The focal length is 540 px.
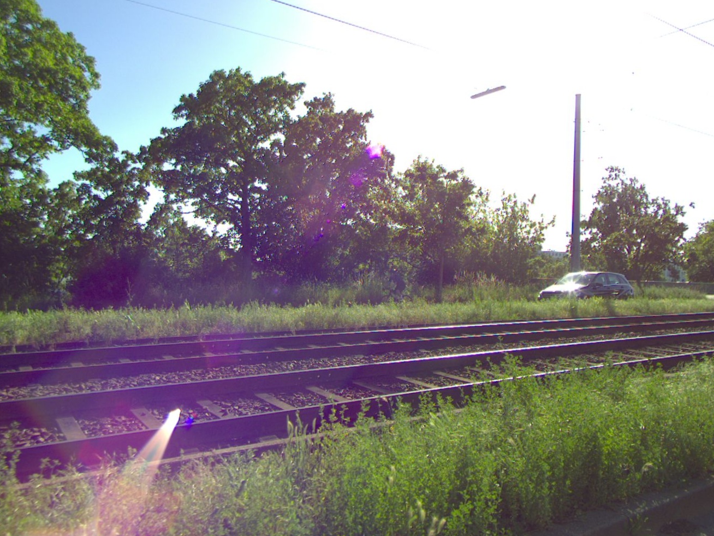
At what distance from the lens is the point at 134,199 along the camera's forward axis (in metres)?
26.3

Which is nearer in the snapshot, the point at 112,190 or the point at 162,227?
the point at 112,190

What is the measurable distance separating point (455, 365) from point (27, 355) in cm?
615

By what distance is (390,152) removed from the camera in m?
27.7

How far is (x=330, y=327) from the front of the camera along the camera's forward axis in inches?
446

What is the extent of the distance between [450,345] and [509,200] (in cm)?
3161

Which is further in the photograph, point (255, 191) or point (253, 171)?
point (255, 191)

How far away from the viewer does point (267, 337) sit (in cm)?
955

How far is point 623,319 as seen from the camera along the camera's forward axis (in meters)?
16.3

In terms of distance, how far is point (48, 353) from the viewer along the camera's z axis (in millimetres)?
7404

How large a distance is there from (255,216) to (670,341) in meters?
20.7

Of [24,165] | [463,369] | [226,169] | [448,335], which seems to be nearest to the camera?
[463,369]

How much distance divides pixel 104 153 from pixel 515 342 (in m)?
16.5

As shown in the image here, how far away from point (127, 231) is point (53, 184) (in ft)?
16.8

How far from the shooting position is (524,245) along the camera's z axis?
1579 inches

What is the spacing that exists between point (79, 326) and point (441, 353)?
6016 mm

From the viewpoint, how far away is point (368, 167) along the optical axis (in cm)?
2522

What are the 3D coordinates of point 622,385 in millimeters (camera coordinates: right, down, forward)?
(2435, 1043, 5316)

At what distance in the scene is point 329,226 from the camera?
94.2ft

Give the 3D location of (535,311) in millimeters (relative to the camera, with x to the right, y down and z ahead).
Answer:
(4935, 1154, 15758)

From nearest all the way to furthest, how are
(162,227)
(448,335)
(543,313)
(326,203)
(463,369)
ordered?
(463,369), (448,335), (543,313), (326,203), (162,227)

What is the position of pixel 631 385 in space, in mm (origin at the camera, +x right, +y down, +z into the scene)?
(2374, 984, 5008)

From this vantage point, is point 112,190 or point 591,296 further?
point 112,190
